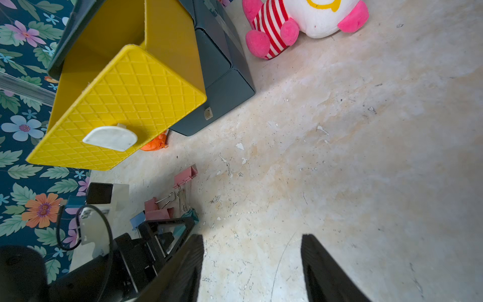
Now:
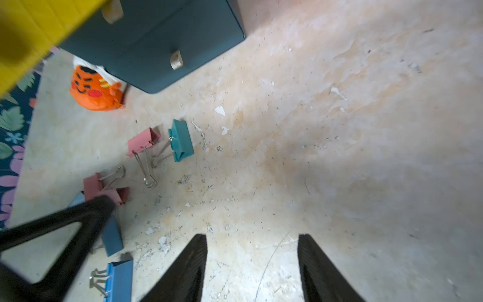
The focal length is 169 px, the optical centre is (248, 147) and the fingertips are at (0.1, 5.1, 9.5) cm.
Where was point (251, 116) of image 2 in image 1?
[262, 149]
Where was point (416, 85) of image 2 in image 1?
[374, 122]
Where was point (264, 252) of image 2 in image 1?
[277, 250]
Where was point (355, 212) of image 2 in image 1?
[339, 215]
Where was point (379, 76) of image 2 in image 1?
[349, 117]
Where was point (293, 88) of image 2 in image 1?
[291, 128]
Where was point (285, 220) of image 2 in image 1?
[291, 224]
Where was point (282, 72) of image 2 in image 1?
[283, 116]
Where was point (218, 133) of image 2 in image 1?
[239, 162]
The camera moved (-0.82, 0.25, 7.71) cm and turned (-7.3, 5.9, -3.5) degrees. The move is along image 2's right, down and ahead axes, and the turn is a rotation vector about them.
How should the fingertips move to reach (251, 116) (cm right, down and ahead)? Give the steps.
In image 1: (262, 149)
Lens distortion: small, but non-square pixels can throw off triangulation
Depth by eye ≈ 20.6 cm
Right of the camera ≈ 0.4 cm
Down from the camera ≈ -3.5 cm
From the fingertips = (right, down, depth) - fingertips = (0.4, -3.5, 20.6) - (0.1, 5.1, 9.5) = (0.3, -8.6, 11.1) cm
Would closing now pinch that exact spot? no
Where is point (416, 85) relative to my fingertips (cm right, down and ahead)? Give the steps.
In image 1: (374, 122)
Lens distortion: small
Without the rotation = (374, 122) rotated by (7.3, -5.9, 3.5) degrees = (353, 109)
Parallax in x = 353 - 416 = -63 px
Pixels from centre = 353 - 248 = 105 px
Depth = (focal length × move right - pixels from centre × move ahead) / parallax = (169 × (-0.82) - 105 × 7.71) / (-63) = (-138.58 - 809.55) / (-63) = -948.13 / (-63) = 15.0 cm
Right of the camera ≈ 14.9 cm
Down from the camera ≈ -5.2 cm
From the fingertips = (right, down, depth) - fingertips = (14.9, -5.2, 15.0) - (0.1, 5.1, 9.5) = (14.8, -10.3, 5.5) cm
Would closing now pinch that exact spot? no
